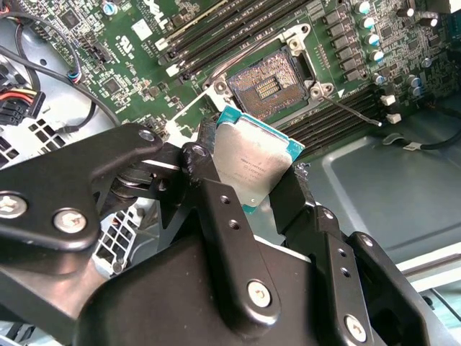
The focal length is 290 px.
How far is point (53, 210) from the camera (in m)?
0.062
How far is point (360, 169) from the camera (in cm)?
25.9
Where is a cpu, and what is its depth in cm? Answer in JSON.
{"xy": [253, 163], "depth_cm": 14.9}
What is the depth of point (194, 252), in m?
0.074
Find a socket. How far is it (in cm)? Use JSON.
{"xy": [265, 89], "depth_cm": 25.5}
